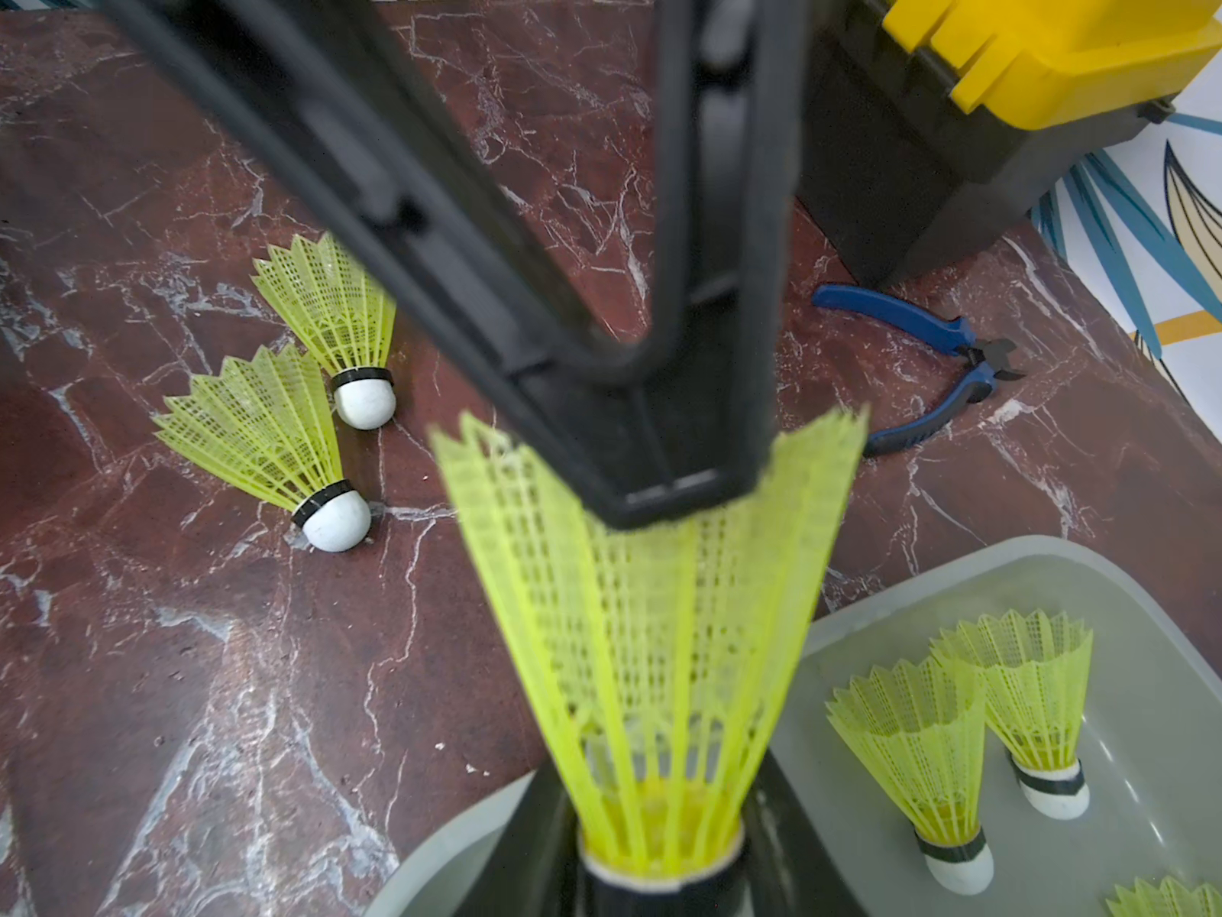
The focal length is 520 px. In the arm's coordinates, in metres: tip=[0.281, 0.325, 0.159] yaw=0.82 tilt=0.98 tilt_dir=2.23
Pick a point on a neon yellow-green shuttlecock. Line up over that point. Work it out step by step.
Neon yellow-green shuttlecock: pixel (674, 695)
Spot straight below the gripper: (657, 746)
Gap right in the picture ≈ -0.006 m, ignoring height (the point only appears right of the landing spot because of the viewpoint)
Gap up in the picture ≈ 0.005 m
Picture right, in the arm's axes = (cos(yaw), sin(yaw)) = (cos(0.82), sin(0.82)) = (0.682, 0.731)
Picture up, in the arm's axes = (-sin(yaw), cos(yaw)) = (-0.731, 0.682)
Move = gap right · picture right + gap up · picture up = -0.006 · (0.682, 0.731) + 0.005 · (-0.731, 0.682) = (-0.008, -0.001) m
Target = tip + move = (0.281, 0.325) + (-0.008, -0.001) = (0.273, 0.324) m
Length of the move = √((-0.008)² + (-0.001)²) = 0.008 m
Already lined up (within 0.02 m)? 0.008 < 0.02, so yes
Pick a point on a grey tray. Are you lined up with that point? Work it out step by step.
Grey tray: pixel (1203, 810)
Spot straight below the gripper: (657, 746)
Gap right in the picture ≈ 0.277 m
Gap up in the picture ≈ -0.020 m
Picture right, in the arm's axes = (cos(yaw), sin(yaw)) = (cos(0.82), sin(0.82)) = (0.682, 0.731)
Picture up, in the arm's axes = (-sin(yaw), cos(yaw)) = (-0.731, 0.682)
Move = gap right · picture right + gap up · picture up = 0.277 · (0.682, 0.731) + (-0.020) · (-0.731, 0.682) = (0.204, 0.189) m
Target = tip + move = (0.281, 0.325) + (0.204, 0.189) = (0.485, 0.514) m
Length of the move = √(0.204² + 0.189²) = 0.278 m
Lined up (within 0.02 m)? 0.278 ≥ 0.02, so no
